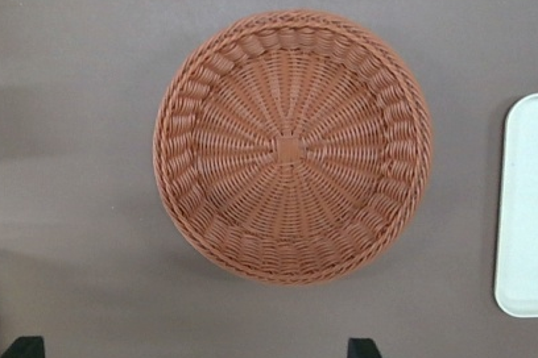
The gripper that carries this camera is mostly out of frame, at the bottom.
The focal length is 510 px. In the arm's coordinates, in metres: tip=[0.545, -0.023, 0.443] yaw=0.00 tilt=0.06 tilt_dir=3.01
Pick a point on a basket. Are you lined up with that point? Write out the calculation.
Basket: pixel (292, 146)
Going straight down, the gripper lands at: (247, 168)
Gap right in the image ≈ 0.050 m
Gap up in the image ≈ 0.025 m
Image right, in the arm's axes = (cos(yaw), sin(yaw)) = (cos(0.00), sin(0.00)) = (1.000, 0.000)
Image up, in the arm's axes = (-sin(yaw), cos(yaw)) = (0.000, 1.000)
Move = gap right × image right + gap up × image up = 0.050 × (1.000, 0.000) + 0.025 × (0.000, 1.000) = (0.050, 0.025) m
Goal = tip + move = (0.545, -0.023) + (0.050, 0.025) = (0.595, 0.002) m
Length of the move = √(0.050² + 0.025²) = 0.056 m
Lined up (within 0.02 m)? 0.056 ≥ 0.02, so no
